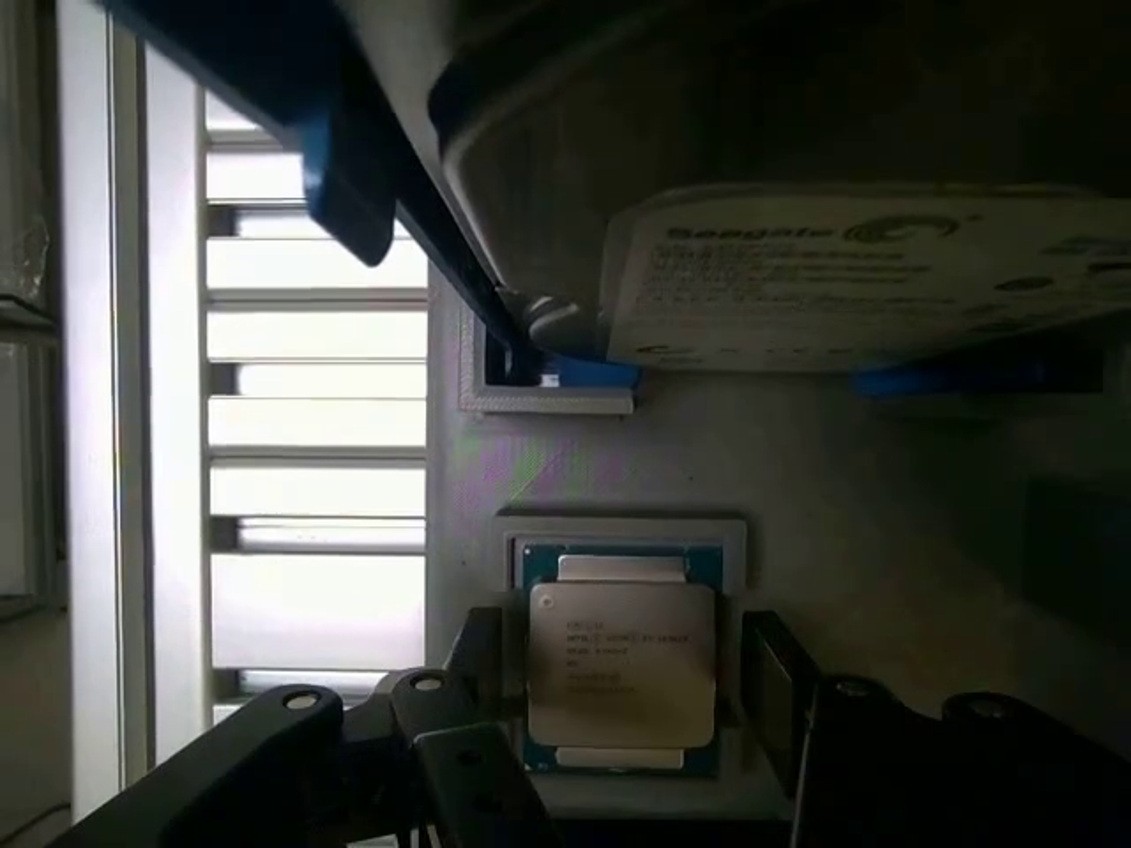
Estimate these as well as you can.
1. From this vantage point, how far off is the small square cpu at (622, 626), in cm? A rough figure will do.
16 cm
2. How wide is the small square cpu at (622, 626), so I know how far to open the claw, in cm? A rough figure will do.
4 cm
